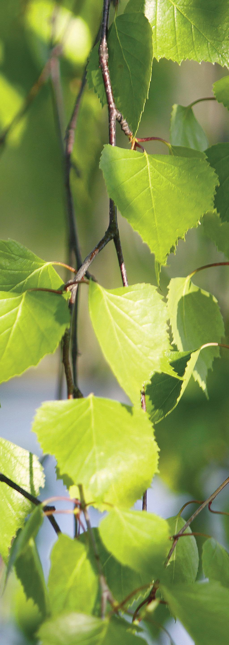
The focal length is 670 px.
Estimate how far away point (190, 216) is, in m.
0.249
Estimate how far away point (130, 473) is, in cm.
21.0
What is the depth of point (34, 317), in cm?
22.6
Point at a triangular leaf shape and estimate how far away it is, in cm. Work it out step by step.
Location: (99, 447)
Edge pixels: (41, 407), (151, 480)
Apparent size = √((151 − 41)² + (480 − 407)²) = 132 px
Actual size ≈ 4.2 cm
Distance = focal length × actual size / apparent size = 670 × 4.2 / 132 = 21.3 cm
